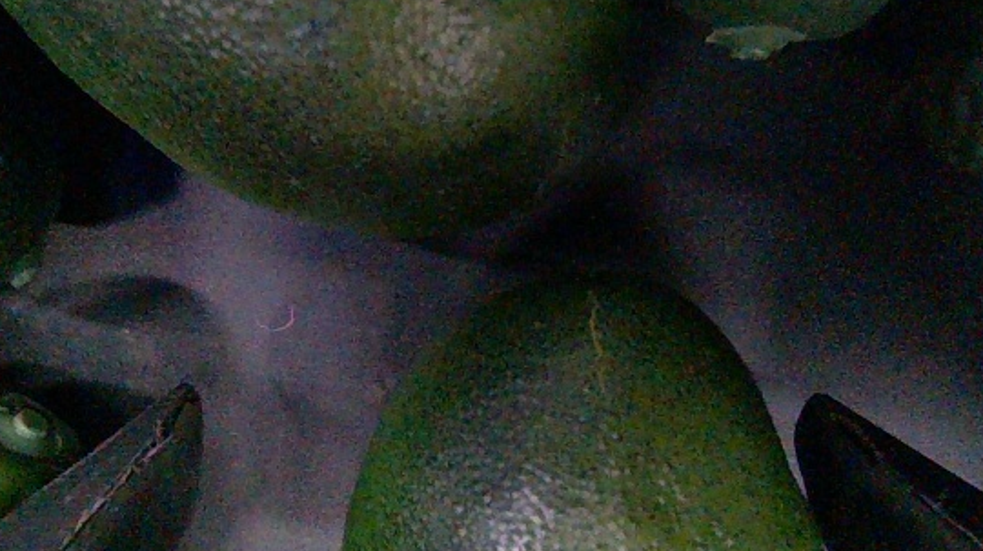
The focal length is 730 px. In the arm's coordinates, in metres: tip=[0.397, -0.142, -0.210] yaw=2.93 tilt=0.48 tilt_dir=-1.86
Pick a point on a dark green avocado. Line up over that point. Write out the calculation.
Dark green avocado: pixel (585, 500)
Where the gripper would land: (495, 416)
Gap right in the image ≈ 0.004 m
Gap up in the image ≈ 0.001 m
Image right, in the arm's axes = (cos(yaw), sin(yaw)) = (cos(2.93), sin(2.93)) = (-0.978, 0.210)
Image up, in the arm's axes = (-sin(yaw), cos(yaw)) = (-0.210, -0.978)
Move = gap right · image right + gap up · image up = 0.004 · (-0.978, 0.210) + 0.001 · (-0.210, -0.978) = (-0.004, 0.000) m
Target = tip + move = (0.397, -0.142) + (-0.004, 0.000) = (0.393, -0.142) m
Distance to move = √((-0.004)² + 0.000²) = 0.004 m
Lined up before the move (within 0.02 m)? 0.004 < 0.02, so yes
